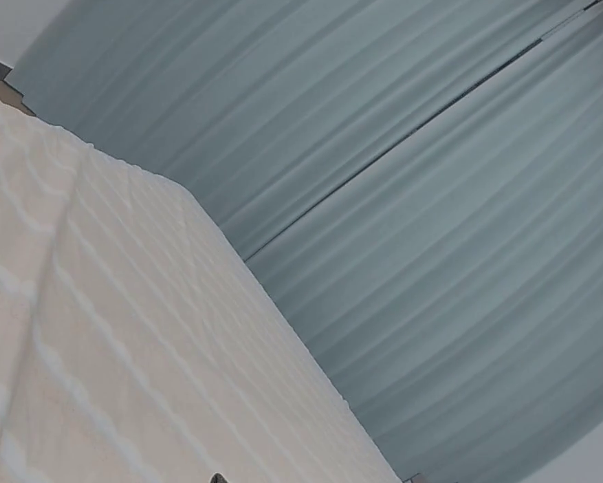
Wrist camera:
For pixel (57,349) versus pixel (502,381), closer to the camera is pixel (57,349).
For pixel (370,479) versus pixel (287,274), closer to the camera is pixel (370,479).
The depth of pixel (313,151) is 1.50 m.
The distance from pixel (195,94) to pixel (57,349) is 1.52 m.
